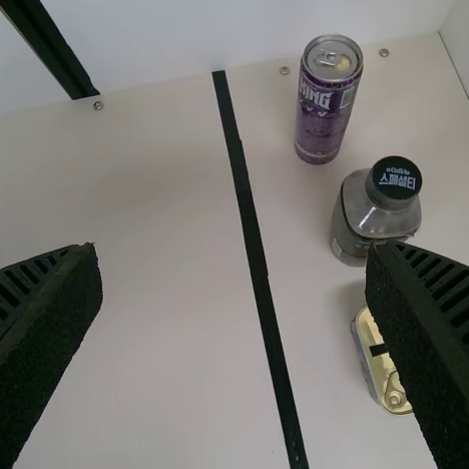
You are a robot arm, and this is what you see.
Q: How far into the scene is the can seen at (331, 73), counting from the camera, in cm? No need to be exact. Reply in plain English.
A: The distance from the camera to the can seen at (331, 73) is 35 centimeters.
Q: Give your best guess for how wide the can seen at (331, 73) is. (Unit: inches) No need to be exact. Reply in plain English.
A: The real width of the can seen at (331, 73) is roughly 2 inches.
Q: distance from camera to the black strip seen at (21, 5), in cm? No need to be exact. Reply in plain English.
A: The distance from the camera to the black strip seen at (21, 5) is 40 centimeters.
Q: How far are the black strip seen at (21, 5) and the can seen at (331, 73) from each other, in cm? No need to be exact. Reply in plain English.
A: The segment joining the black strip seen at (21, 5) and the can seen at (331, 73) has a length of 32 centimeters.
